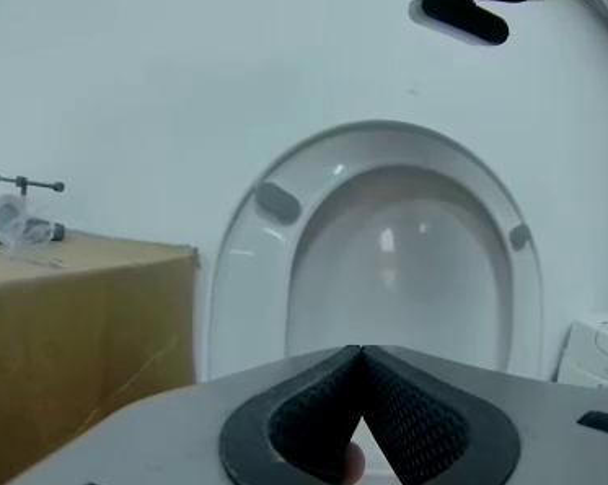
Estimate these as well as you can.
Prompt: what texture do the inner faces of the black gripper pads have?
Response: small raised bumps or dimples

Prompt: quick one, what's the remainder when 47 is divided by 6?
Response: The remainder is 5, since 6 times 7 is 42.

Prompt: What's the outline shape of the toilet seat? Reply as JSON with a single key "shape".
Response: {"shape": "oval"}

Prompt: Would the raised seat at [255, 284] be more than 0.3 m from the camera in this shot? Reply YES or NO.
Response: NO.

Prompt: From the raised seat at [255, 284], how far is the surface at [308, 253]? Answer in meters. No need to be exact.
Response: 0.05 m.

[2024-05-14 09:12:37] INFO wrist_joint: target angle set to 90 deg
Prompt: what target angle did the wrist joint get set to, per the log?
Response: 90 deg

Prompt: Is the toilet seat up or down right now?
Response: up

